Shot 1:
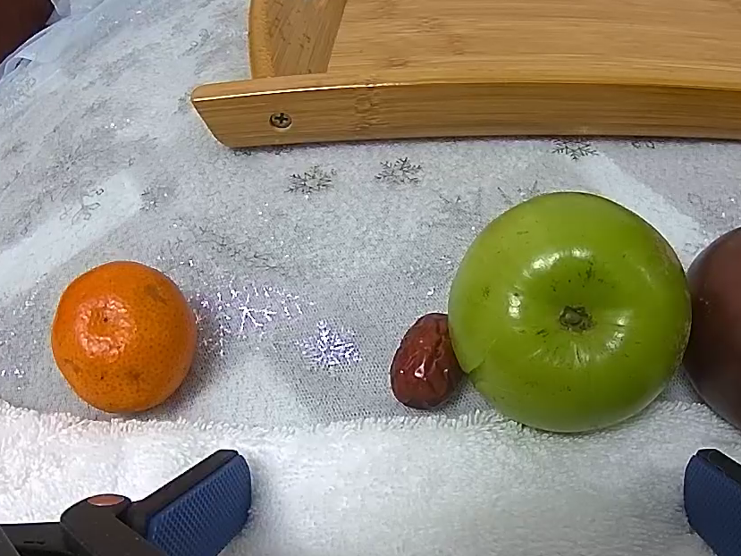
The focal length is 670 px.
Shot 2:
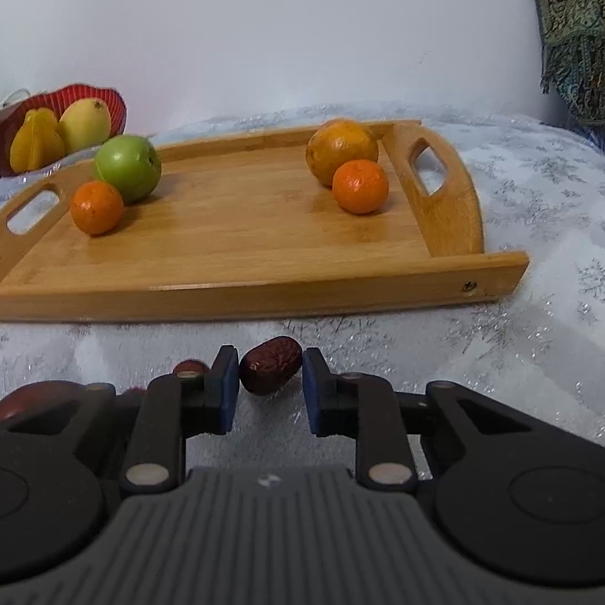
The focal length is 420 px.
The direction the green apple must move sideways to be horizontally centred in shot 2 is right.
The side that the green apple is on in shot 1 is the right.
